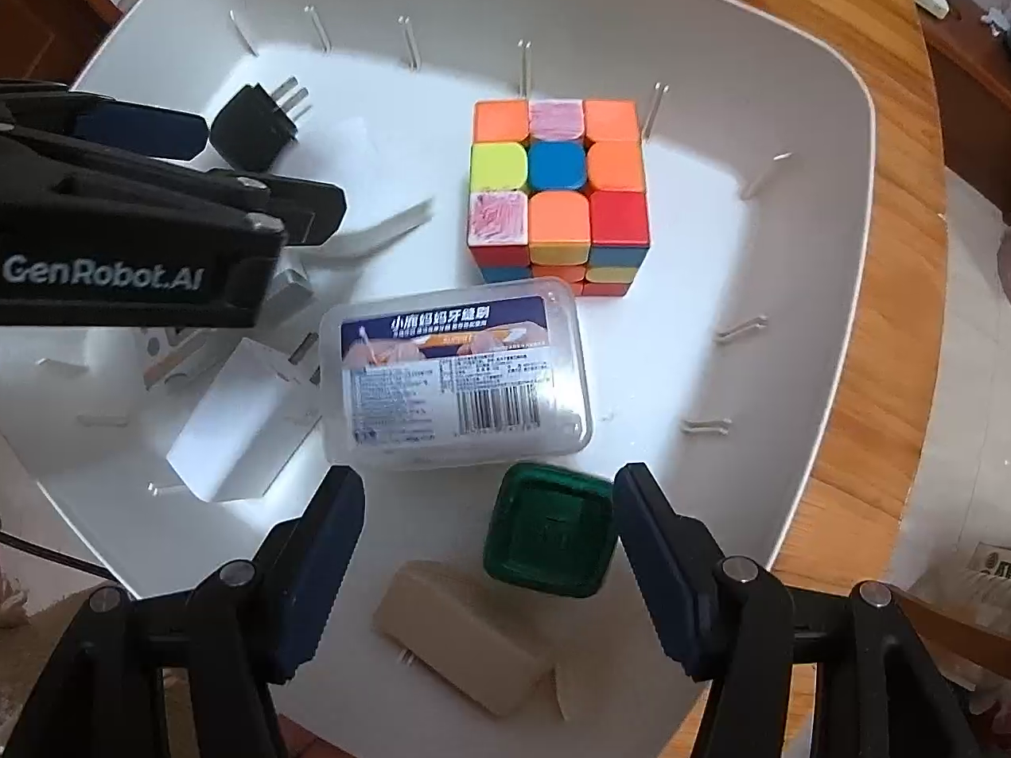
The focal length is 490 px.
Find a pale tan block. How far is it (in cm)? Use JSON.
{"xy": [463, 640], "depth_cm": 12.8}
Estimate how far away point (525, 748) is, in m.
0.104
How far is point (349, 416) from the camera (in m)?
0.152
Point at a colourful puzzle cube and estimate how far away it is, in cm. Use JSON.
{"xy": [557, 186], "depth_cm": 13.7}
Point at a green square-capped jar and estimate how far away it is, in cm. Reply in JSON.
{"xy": [551, 528], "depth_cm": 13.0}
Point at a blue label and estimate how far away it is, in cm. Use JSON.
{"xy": [454, 373], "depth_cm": 15.0}
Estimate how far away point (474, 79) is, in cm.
20.3
